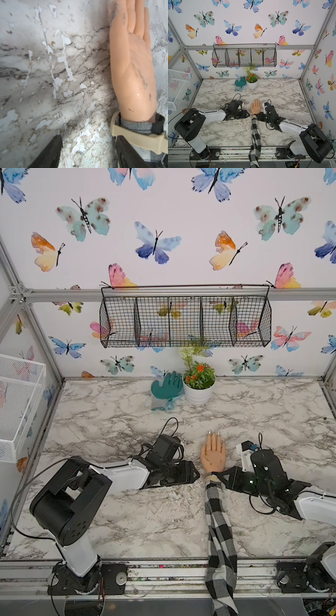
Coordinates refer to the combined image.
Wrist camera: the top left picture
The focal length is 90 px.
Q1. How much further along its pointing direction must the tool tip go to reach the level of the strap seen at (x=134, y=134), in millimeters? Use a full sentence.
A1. Counting only the direction the gripper points, the strap seen at (x=134, y=134) is ahead of the jaw tips by 12 millimeters.

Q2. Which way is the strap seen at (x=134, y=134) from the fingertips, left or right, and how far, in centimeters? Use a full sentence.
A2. The lateral offset of the strap seen at (x=134, y=134) from the gripper fingertips is 5.4 centimeters right.

